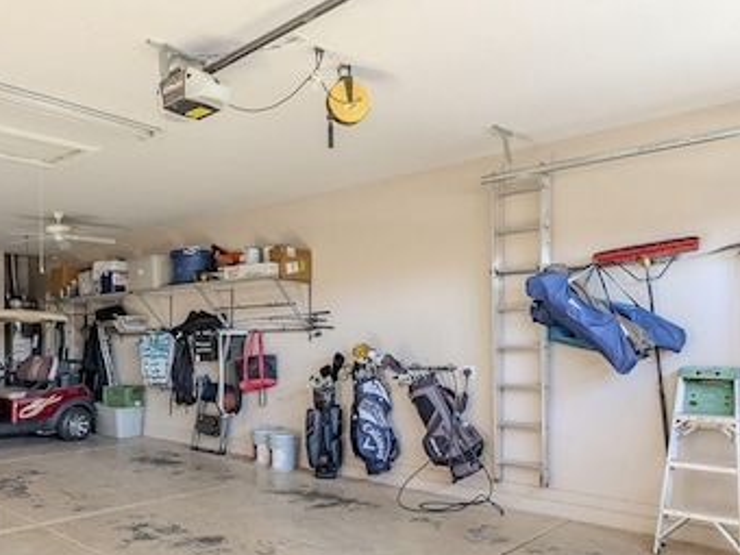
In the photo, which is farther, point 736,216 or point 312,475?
point 312,475

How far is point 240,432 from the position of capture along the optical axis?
6.59m

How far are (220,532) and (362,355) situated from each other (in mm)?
2050

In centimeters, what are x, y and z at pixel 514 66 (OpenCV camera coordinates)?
(69, -105, 356)

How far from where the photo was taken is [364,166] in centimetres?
532

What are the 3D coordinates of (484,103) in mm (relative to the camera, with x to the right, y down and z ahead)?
(621, -994, 4046)

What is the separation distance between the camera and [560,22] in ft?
10.2

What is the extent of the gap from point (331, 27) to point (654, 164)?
252 cm

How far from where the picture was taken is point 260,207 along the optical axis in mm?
6620

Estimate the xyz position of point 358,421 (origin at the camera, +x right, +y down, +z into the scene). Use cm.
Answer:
(-12, 119, 518)

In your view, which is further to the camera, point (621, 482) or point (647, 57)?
point (621, 482)

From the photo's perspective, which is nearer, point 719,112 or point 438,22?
point 438,22

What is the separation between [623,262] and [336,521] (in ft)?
8.36

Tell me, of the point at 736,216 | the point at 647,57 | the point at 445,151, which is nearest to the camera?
the point at 647,57

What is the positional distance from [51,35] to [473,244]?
338 centimetres

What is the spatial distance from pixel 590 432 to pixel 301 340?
2737 mm

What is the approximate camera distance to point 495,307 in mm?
4988

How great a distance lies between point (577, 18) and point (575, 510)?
3.15 metres

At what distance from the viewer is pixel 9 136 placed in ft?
13.0

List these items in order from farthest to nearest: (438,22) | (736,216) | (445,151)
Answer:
(445,151), (736,216), (438,22)

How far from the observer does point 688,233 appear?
4352mm

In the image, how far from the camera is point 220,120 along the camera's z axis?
13.2 ft

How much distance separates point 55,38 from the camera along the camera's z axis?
2.77 metres
